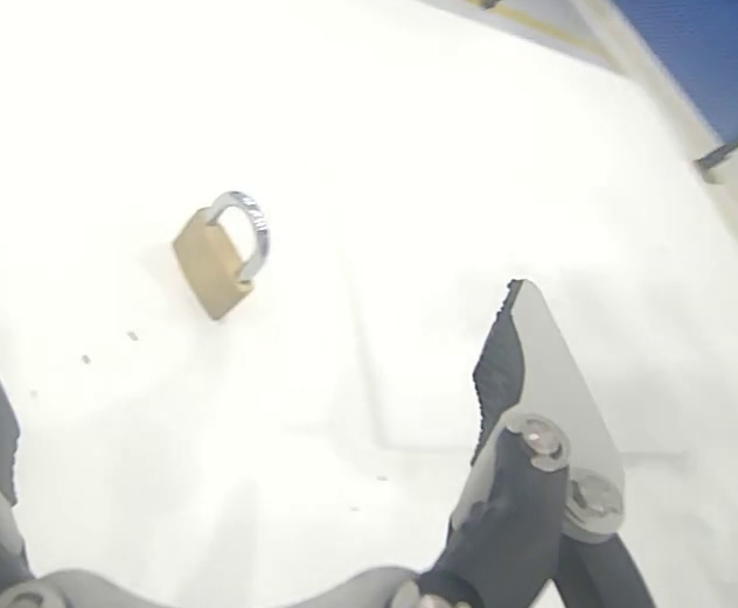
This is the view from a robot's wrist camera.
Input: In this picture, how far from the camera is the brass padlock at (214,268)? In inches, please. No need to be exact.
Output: 10
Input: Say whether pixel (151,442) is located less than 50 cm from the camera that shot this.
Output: yes
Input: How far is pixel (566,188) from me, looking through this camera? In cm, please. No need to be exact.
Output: 55
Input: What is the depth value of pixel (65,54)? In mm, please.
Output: 275
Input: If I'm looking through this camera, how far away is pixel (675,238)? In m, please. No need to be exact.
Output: 0.65
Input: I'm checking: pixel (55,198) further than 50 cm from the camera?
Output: no
